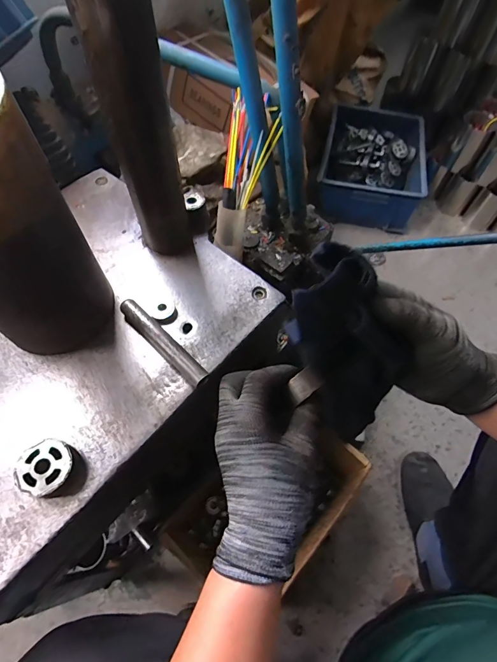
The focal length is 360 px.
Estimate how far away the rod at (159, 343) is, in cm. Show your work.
Endpoints: (121, 302), (201, 381)
Real span ~ 13.2 cm
Span in the image = sqrt((201 - 121)**2 + (381 - 302)**2) = 112 px
Distance from the camera = focal length * real span / span in the image = 360 * 13.2 / 112 = 42.4 cm
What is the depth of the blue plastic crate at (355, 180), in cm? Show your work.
Endpoints: (371, 109), (371, 228)
Real span ~ 38.0 cm
Span in the image = 228 - 109 = 119 px
Distance from the camera = focal length * real span / span in the image = 360 * 38.0 / 119 = 115.0 cm
